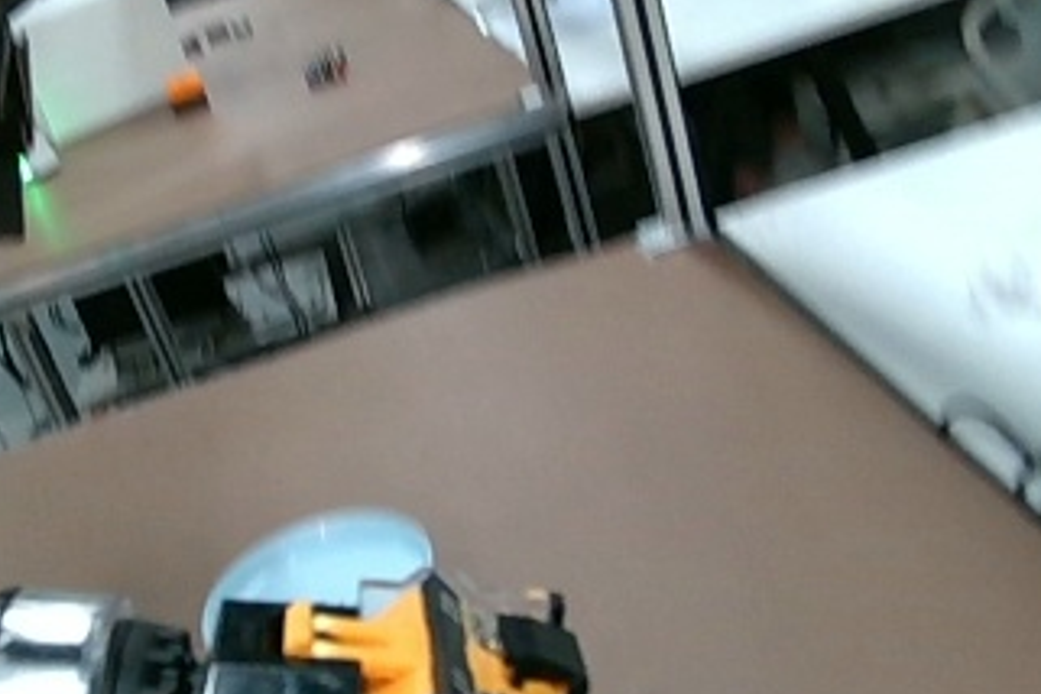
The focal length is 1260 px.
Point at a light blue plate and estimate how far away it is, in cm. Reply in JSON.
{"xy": [316, 562], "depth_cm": 98.8}
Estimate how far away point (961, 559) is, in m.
0.806
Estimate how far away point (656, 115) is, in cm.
133.7
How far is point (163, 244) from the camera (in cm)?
204.3
